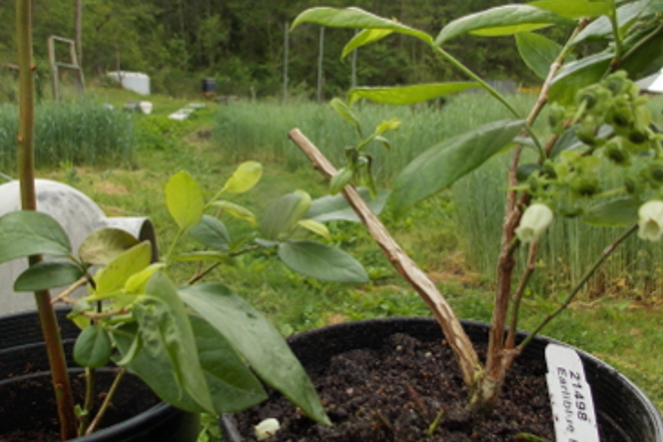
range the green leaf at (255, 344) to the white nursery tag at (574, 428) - 18.1 centimetres
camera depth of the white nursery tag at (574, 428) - 38.4 centimetres
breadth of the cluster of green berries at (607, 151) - 5.3 centimetres
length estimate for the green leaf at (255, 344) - 8.4 centimetres
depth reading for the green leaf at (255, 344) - 32.4 centimetres
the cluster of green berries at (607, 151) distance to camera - 28.2 centimetres
